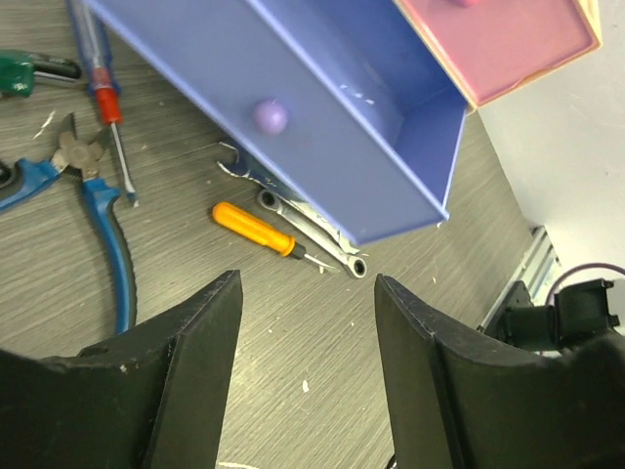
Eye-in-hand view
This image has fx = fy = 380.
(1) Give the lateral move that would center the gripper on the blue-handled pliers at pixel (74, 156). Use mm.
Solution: Left 146 millimeters.
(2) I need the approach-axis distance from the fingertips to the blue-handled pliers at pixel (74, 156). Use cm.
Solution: 10.6 centimeters.
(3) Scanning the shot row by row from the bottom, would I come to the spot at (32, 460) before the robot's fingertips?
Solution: Yes.
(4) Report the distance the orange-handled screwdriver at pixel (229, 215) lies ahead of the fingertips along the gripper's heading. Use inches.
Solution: 4.7 inches.
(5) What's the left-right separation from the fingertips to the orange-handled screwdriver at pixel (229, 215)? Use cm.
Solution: Left 6.3 centimeters.
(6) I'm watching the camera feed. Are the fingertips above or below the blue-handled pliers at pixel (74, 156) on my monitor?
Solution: Below.
